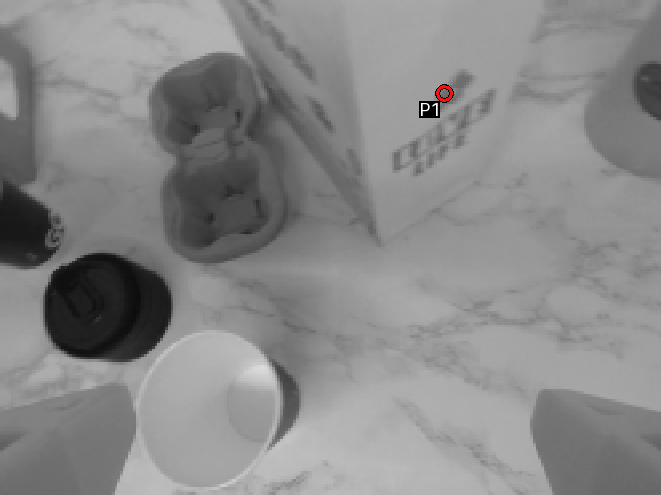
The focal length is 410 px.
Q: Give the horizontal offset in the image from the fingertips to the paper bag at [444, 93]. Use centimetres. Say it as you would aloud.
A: right six centimetres
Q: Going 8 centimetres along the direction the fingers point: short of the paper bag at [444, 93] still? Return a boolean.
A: true
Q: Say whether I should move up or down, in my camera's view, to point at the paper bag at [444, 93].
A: up
